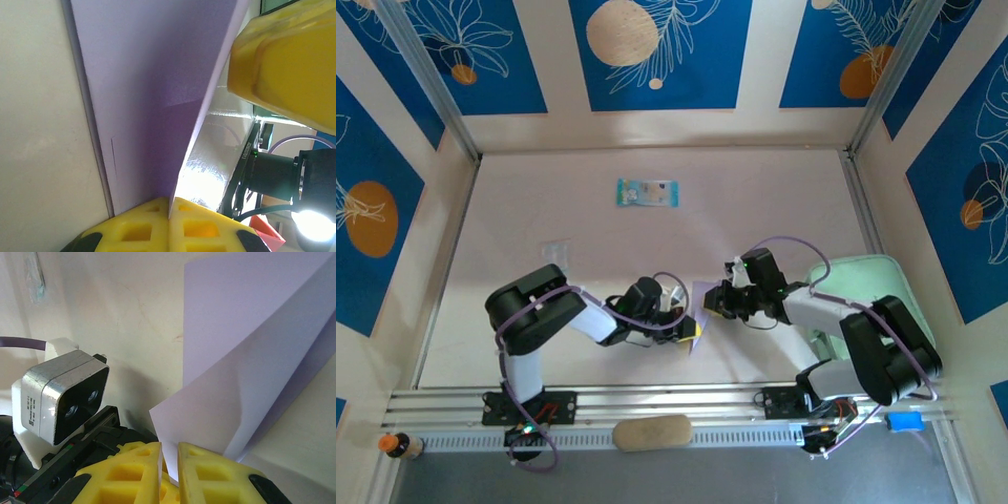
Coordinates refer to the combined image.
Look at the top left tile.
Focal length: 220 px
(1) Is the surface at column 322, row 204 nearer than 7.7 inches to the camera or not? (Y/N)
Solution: N
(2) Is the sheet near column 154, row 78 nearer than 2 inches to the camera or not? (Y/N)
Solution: N
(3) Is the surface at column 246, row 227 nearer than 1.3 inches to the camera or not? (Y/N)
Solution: N
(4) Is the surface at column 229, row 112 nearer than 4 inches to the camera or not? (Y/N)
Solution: N
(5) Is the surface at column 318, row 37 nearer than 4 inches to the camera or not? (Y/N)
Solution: Y
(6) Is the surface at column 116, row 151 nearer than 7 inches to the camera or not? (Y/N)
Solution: Y
